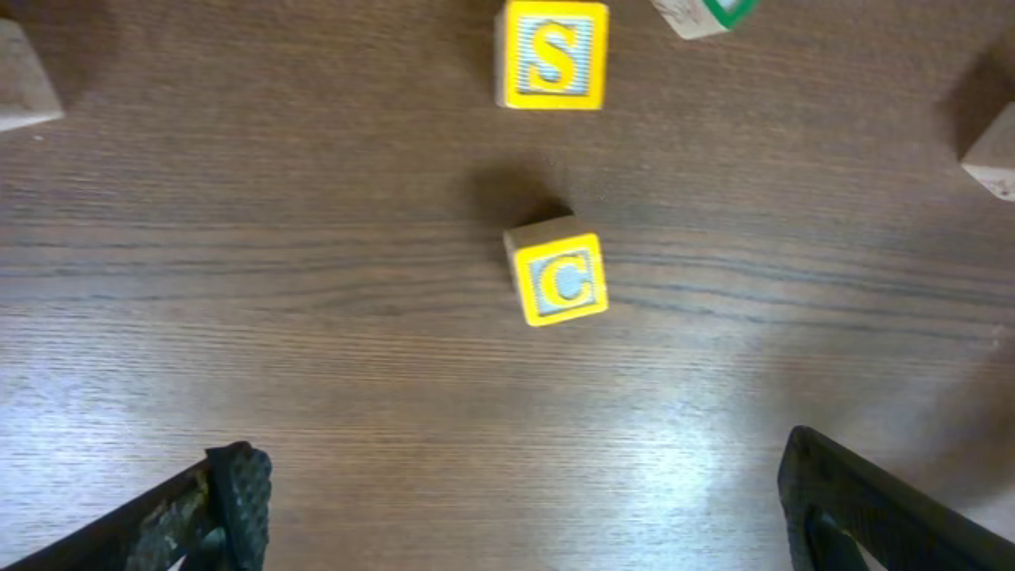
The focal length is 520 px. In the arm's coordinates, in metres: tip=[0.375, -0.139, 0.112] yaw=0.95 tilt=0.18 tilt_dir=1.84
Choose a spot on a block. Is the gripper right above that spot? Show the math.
Block: pixel (555, 254)
Where the gripper would land: (472, 277)
Offset right in the image ≈ 0.027 m
Offset up in the image ≈ 0.018 m
Image right, in the arm's axes = (cos(yaw), sin(yaw)) = (cos(0.95), sin(0.95)) = (0.582, 0.813)
Image up, in the arm's axes = (-sin(yaw), cos(yaw)) = (-0.813, 0.582)
Move = offset right · image right + offset up · image up = 0.027 · (0.582, 0.813) + 0.018 · (-0.813, 0.582) = (0.001, 0.032) m
Goal = tip + move = (0.375, -0.139) + (0.001, 0.032) = (0.376, -0.107) m
Length of the move = √(0.001² + 0.032²) = 0.032 m
Lined up (within 0.02 m)? 0.032 ≥ 0.02, so no
